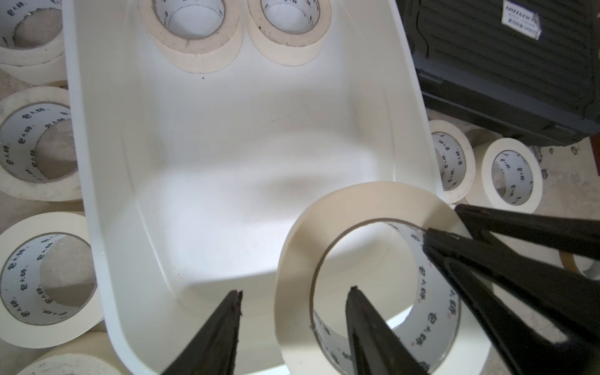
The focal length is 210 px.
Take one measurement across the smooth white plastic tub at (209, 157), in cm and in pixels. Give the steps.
Real size ≈ 32.6 cm
Opposite edges: (83, 195), (434, 154)
Apparent size = sqrt((434 - 83)^2 + (195 - 154)^2) = 353 px
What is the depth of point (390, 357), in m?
0.06
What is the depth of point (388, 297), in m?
0.23
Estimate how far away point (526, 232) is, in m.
0.09
